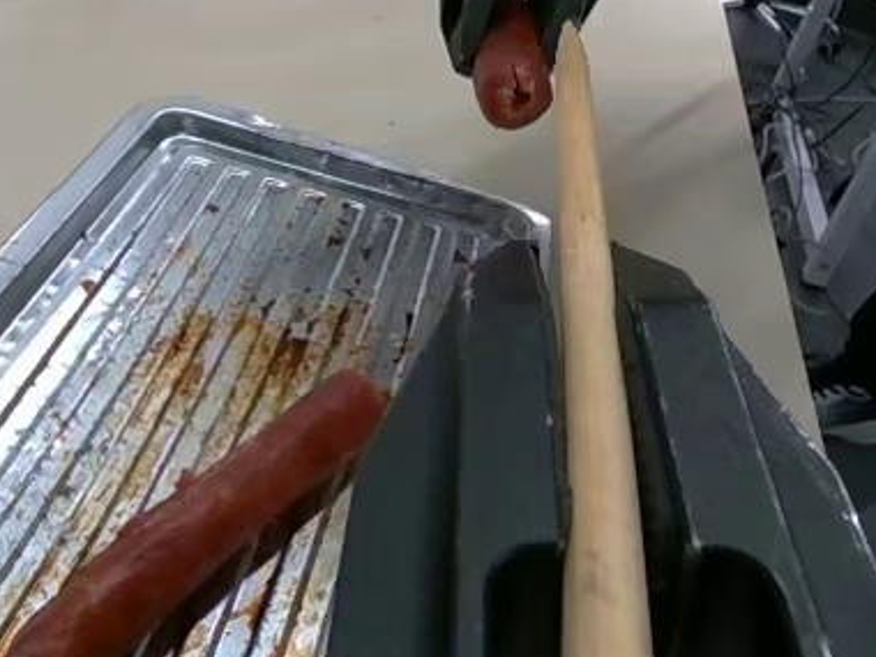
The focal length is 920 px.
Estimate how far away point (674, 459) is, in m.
0.063
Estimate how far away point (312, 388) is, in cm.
23.1
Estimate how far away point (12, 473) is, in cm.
19.4
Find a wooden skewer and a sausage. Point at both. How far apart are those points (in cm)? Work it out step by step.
Wooden skewer: pixel (614, 582), depth: about 5.8 cm
Sausage: pixel (183, 540), depth: about 17.4 cm
Difference across the image: about 7.8 cm
Depth difference = 17.4 - 5.8 = 11.6 cm
Distance = sqrt(difference across the image^2 + depth difference^2) = sqrt(7.8^2 + 11.6^2) = 14.0 cm
